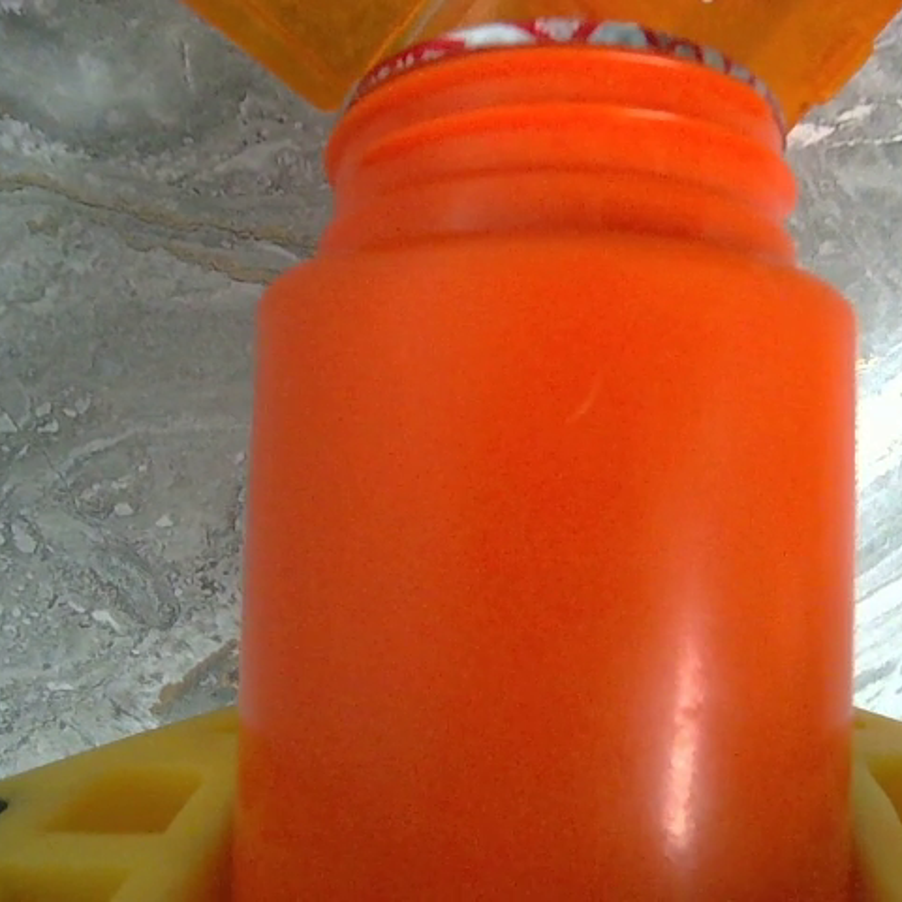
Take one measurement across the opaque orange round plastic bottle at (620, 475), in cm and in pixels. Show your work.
True span: about 5.2 cm
Opposite edges: (253, 473), (853, 477)
Apparent span = sqrt((853 - 253)^2 + (477 - 473)^2) = 600 px
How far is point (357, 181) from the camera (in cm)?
6.5
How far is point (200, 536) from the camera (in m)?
0.124
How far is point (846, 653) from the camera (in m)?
0.064
